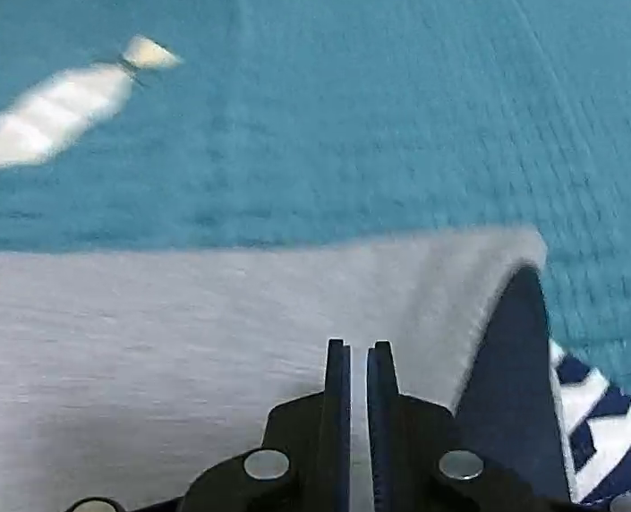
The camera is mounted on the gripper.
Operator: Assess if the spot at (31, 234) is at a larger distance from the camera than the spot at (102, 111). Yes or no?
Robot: No
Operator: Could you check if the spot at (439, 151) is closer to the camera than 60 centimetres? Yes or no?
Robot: Yes
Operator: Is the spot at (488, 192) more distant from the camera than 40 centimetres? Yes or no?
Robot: No
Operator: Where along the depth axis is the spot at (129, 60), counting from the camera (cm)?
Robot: 33.7 centimetres
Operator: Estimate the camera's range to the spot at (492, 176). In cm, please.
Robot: 26.4 centimetres
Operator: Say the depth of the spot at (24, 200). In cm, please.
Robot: 28.5 centimetres
